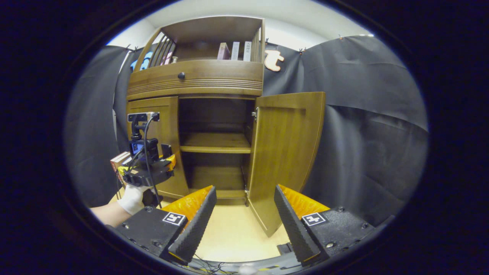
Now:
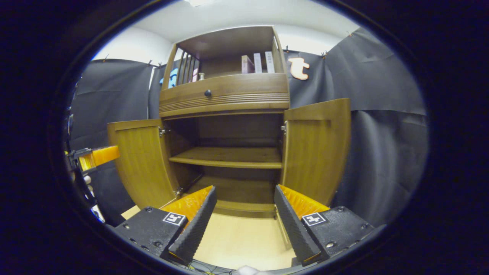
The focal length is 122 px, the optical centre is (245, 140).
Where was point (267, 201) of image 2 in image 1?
[237, 187]
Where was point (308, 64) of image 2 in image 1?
[283, 57]
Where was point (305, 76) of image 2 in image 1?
[278, 68]
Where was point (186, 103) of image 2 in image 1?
[157, 86]
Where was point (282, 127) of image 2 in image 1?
[253, 113]
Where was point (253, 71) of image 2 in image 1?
[228, 58]
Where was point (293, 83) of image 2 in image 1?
[265, 73]
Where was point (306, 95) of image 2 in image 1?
[276, 86]
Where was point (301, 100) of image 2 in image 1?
[270, 90]
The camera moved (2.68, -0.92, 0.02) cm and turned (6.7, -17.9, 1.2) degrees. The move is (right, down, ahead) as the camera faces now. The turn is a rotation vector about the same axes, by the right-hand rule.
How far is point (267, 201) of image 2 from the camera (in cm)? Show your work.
Same point in image 1: (237, 187)
Lens distortion: too large to triangulate
Depth ≈ 58.6 cm
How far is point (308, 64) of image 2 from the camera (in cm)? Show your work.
Same point in image 1: (283, 57)
Lens distortion: too large to triangulate
Depth ≈ 80.0 cm
